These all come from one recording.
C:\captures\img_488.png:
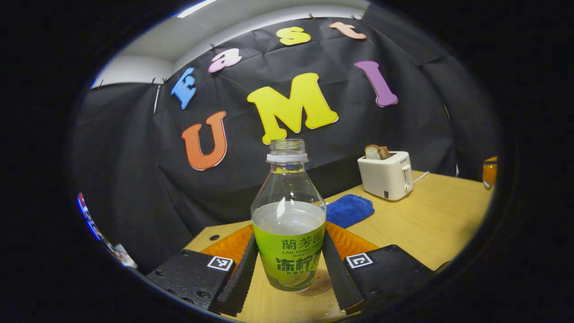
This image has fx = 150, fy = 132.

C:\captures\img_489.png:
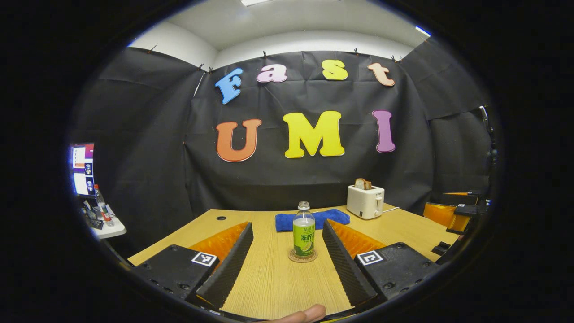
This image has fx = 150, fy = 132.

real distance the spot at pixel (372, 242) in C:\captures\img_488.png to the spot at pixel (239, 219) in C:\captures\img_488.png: 56.8 cm
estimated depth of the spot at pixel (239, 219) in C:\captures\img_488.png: 60.1 cm
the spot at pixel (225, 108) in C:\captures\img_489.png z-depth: 81.3 cm
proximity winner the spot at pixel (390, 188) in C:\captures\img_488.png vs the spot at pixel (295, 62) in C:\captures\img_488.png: the spot at pixel (390, 188) in C:\captures\img_488.png
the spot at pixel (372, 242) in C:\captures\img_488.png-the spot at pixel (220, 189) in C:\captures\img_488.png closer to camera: the spot at pixel (372, 242) in C:\captures\img_488.png
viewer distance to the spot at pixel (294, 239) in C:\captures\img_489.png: 32.1 cm
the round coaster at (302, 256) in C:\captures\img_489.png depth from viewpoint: 31.0 cm
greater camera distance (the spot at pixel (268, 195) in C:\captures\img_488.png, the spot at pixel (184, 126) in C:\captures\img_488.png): the spot at pixel (184, 126) in C:\captures\img_488.png
